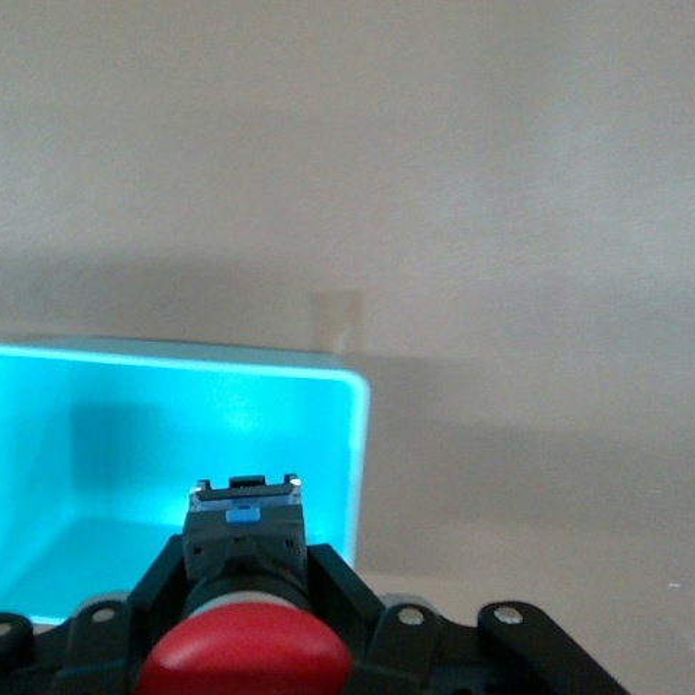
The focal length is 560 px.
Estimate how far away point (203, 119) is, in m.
0.243
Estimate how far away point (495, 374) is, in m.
0.257
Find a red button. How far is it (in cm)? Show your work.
Position in the image: (243, 659)
Endpoints: (155, 646), (343, 646)
Size in the image = 343 - 155 = 188 px
Real size ~ 3.4 cm
Depth = focal length * real size / size in the image = 560 * 3.4 / 188 = 10.1 cm
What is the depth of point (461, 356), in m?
0.256
